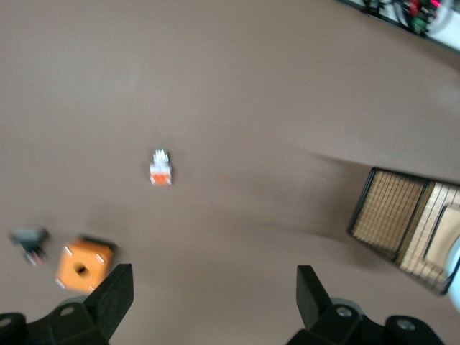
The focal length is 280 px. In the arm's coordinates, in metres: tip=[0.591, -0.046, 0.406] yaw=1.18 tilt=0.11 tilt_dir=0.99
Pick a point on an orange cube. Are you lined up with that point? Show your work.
Orange cube: pixel (85, 258)
Spot straight below the gripper: (206, 185)
Gap right in the image ≈ -0.227 m
Gap up in the image ≈ -0.121 m
Image right, in the arm's axes = (cos(yaw), sin(yaw)) = (cos(1.18), sin(1.18)) = (0.381, 0.925)
Image up, in the arm's axes = (-sin(yaw), cos(yaw)) = (-0.925, 0.381)
Move = gap right × image right + gap up × image up = -0.227 × (0.381, 0.925) + (-0.121) × (-0.925, 0.381) = (0.025, -0.256) m
New position = tip + move = (0.591, -0.046) + (0.025, -0.256) = (0.616, -0.302) m
Distance to move = √(0.025² + (-0.256)²) = 0.257 m
Lined up (within 0.02 m)? 0.257 ≥ 0.02, so no
